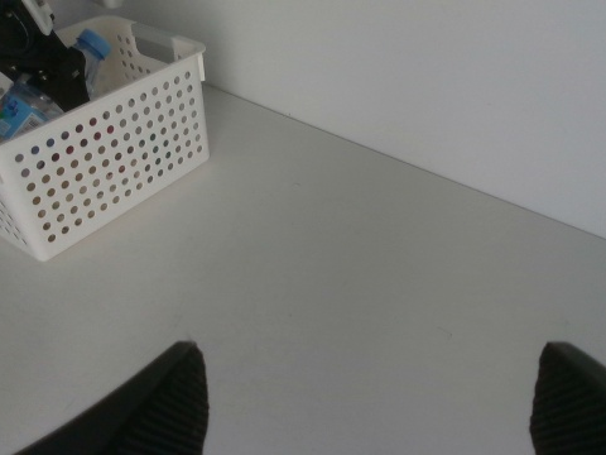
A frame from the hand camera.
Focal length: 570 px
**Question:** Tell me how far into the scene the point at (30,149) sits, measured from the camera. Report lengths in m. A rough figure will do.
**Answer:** 0.52 m

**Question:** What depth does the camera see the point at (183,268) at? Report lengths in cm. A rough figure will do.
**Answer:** 58 cm

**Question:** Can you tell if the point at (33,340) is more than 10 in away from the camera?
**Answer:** Yes

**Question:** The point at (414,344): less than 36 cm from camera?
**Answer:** No

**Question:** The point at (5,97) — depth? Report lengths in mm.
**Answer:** 553 mm

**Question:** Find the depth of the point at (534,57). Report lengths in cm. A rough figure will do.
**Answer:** 53 cm

